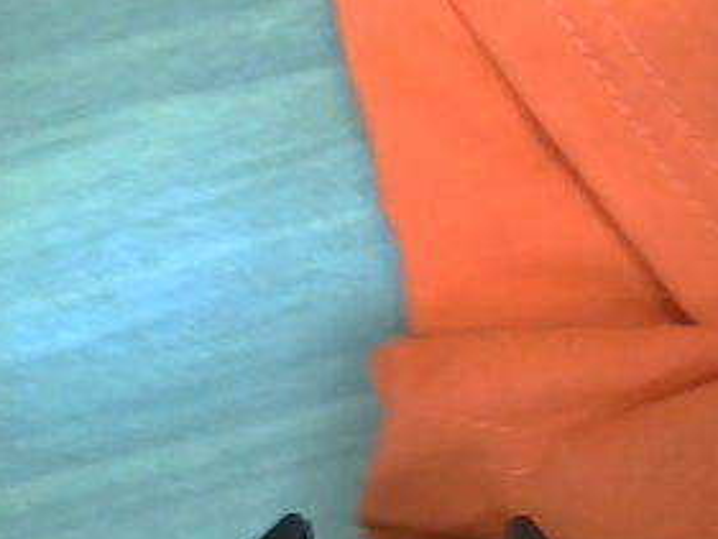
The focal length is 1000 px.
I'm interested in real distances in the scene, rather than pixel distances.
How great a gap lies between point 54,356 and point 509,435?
0.08 meters

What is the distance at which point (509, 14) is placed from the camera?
16.0cm

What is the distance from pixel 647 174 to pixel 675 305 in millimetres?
22

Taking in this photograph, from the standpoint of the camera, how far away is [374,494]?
0.508ft

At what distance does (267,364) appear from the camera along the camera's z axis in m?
0.18

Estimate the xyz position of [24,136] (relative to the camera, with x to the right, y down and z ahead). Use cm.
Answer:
(-5.6, -2.2, 17.8)

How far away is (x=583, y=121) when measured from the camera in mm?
156

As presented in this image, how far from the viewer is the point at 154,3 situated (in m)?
0.17

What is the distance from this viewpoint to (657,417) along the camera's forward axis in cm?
14.8

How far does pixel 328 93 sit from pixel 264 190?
1.9 cm

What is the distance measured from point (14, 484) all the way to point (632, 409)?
0.11 meters

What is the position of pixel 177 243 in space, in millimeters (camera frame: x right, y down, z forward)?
(-31, -4, 176)

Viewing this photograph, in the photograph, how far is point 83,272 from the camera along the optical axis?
0.18 meters

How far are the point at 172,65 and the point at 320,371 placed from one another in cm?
5.6

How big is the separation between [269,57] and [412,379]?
59 millimetres

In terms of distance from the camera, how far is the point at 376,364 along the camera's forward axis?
157 mm

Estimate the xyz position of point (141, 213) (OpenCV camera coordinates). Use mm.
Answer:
(-36, -9, 177)

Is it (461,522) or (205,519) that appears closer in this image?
(461,522)

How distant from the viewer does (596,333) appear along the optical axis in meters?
0.15

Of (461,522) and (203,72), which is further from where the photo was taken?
(203,72)
